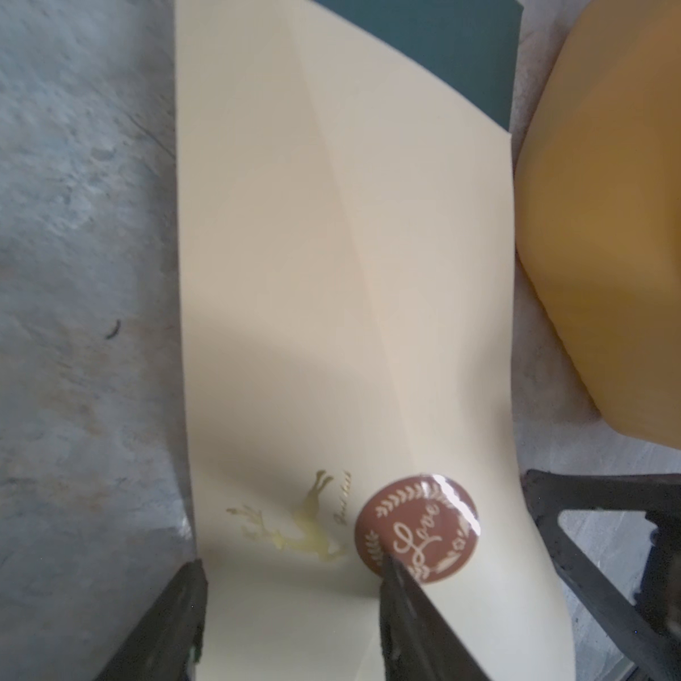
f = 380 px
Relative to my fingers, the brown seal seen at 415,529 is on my right.
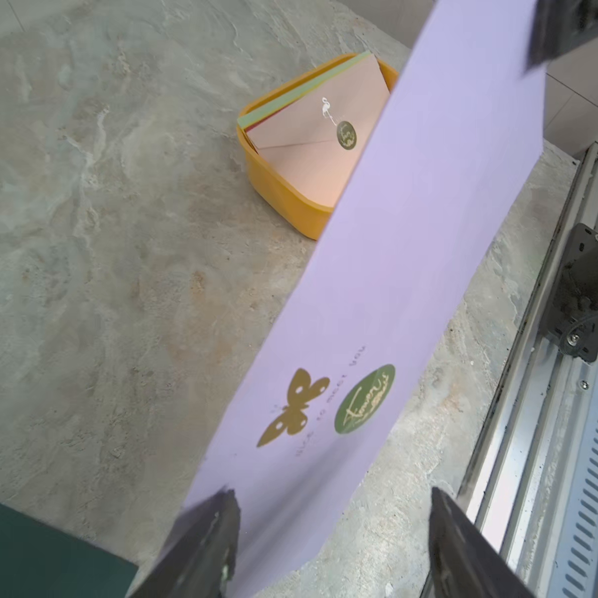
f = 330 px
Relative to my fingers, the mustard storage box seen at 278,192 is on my left.
